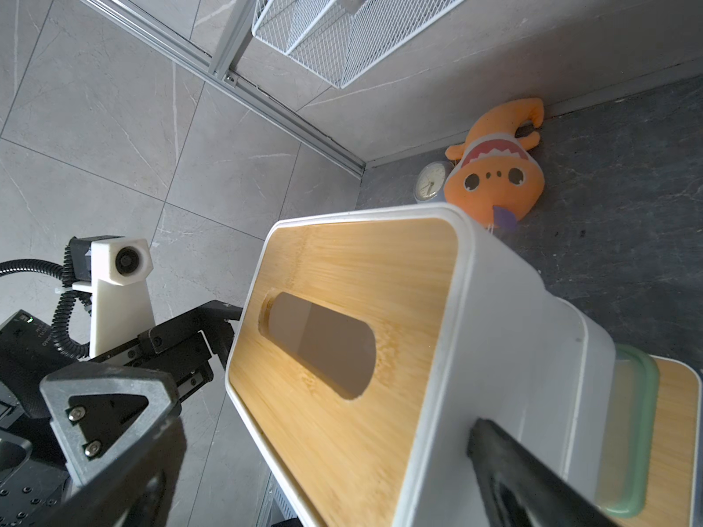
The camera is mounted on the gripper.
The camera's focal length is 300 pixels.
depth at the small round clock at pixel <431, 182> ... 554 mm
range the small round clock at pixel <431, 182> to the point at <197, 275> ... 524 mm
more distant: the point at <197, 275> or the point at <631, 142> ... the point at <197, 275>
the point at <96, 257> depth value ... 194 mm
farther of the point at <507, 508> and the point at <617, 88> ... the point at <617, 88>
